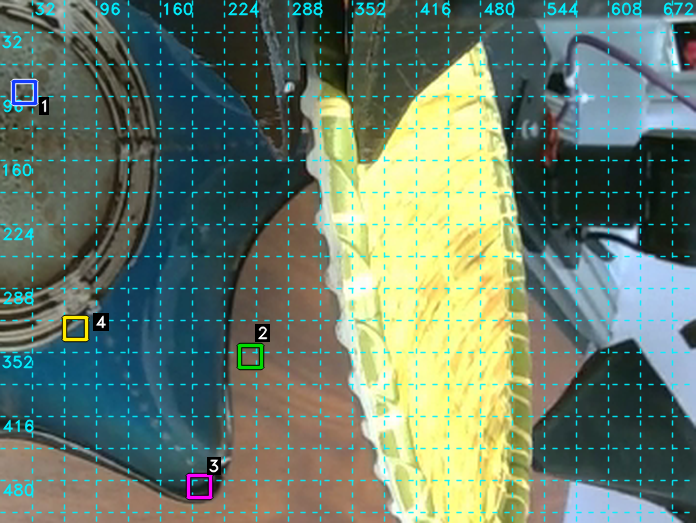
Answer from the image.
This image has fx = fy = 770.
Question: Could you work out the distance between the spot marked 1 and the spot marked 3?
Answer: ~12 centimetres

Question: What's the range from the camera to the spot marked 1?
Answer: ~20 centimetres

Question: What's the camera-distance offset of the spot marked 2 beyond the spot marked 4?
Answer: ~9 centimetres

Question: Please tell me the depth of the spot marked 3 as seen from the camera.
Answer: ~23 centimetres

